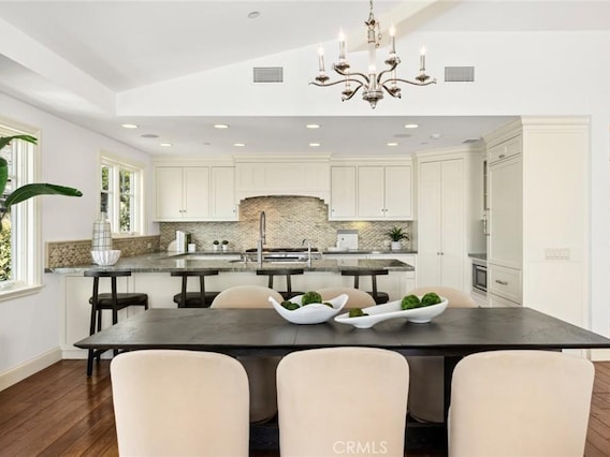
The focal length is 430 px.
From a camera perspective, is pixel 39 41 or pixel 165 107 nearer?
pixel 39 41

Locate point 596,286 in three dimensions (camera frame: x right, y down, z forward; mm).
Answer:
(2782, 558, 4107)

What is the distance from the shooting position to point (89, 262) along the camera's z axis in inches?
182

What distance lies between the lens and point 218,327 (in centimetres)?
222

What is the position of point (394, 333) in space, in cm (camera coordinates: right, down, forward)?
(43, 50, 205)

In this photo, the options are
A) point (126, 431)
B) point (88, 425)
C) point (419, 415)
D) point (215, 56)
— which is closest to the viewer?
point (126, 431)

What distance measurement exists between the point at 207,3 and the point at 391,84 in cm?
186

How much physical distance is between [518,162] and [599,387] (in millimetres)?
2095

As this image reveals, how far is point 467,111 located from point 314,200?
3.29 m

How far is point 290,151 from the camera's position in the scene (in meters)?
6.26

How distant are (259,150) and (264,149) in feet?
0.43

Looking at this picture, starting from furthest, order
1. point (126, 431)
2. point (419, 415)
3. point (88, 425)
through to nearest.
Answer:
point (88, 425), point (419, 415), point (126, 431)

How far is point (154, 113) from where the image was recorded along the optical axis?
4.14 metres

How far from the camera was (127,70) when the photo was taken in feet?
12.2

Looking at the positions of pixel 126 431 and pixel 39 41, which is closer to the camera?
pixel 126 431

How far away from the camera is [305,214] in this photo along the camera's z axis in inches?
275

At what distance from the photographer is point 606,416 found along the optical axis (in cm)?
292

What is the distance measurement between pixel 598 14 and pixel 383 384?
3849 mm

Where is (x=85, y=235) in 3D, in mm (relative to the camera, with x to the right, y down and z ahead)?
(-2366, 75, 4668)

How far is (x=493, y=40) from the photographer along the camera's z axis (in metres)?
4.01

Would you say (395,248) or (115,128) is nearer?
(115,128)

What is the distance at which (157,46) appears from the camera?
344cm

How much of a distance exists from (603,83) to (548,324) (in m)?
2.98
